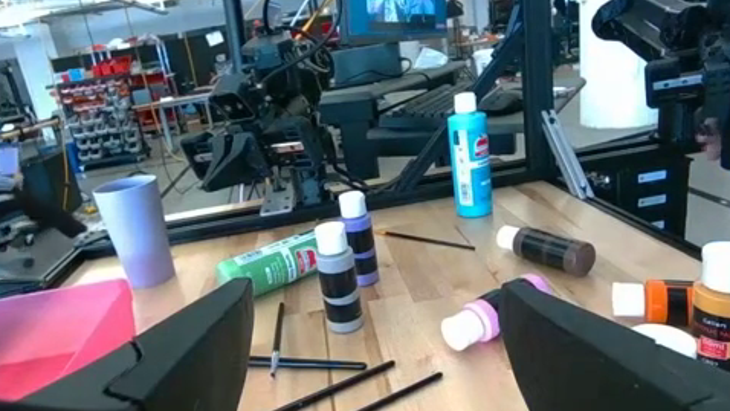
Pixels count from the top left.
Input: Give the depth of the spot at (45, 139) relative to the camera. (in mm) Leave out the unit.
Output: 3633
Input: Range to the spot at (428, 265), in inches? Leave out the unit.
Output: 21.2
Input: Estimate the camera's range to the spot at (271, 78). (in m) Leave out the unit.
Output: 0.571
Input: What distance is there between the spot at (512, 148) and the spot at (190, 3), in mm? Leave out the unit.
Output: 3999
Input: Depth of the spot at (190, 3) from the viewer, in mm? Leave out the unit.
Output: 4094
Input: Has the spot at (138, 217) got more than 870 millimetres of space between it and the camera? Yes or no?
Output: no
